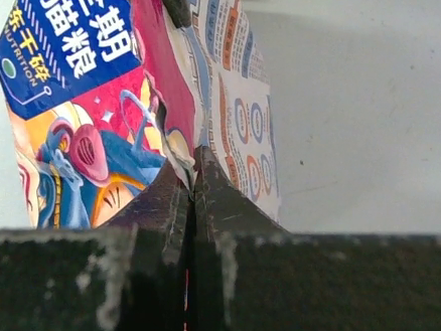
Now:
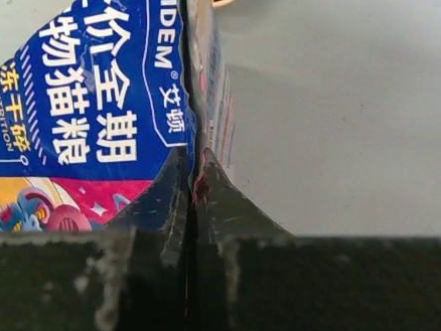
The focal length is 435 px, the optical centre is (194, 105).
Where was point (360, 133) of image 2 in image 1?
[433, 81]
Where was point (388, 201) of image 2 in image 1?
out of view
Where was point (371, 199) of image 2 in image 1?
out of view
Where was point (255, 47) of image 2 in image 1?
[305, 0]
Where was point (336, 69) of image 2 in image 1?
[398, 16]
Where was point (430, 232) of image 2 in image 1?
out of view
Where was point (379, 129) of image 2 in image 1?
out of view
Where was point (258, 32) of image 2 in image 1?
out of view
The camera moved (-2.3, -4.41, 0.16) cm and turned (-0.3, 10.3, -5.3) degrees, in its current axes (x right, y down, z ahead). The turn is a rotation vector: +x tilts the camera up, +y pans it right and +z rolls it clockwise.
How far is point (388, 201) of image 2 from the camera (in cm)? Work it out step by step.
In image 1: out of view, so can't triangulate
Estimated depth ≈ 54.9 cm
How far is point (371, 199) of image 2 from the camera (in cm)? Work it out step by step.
In image 1: out of view, so can't triangulate
Estimated depth ≈ 53.7 cm
